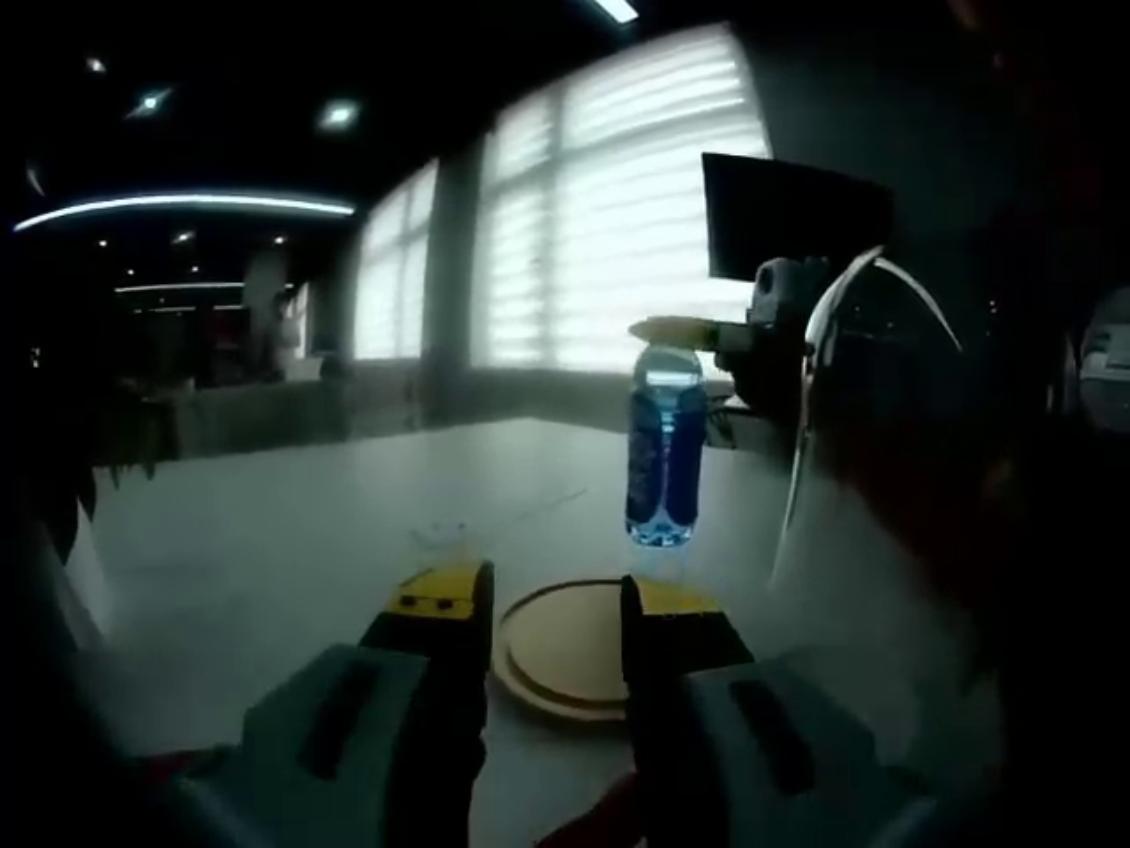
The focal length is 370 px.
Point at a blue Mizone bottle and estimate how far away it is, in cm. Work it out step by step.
Pixel: (668, 396)
Edge pixels: (628, 444), (701, 448)
Size in pixels = √((701 - 628)² + (448 - 444)²) = 73 px
True size ≈ 6.2 cm
Depth = focal length × true size / size in pixels = 370 × 6.2 / 73 = 31.4 cm
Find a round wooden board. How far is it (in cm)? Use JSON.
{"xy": [558, 636], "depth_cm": 24.3}
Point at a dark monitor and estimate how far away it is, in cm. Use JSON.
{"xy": [770, 211], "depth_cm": 79.8}
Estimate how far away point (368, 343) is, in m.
3.36
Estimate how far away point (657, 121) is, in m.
1.33
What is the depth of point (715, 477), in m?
0.70
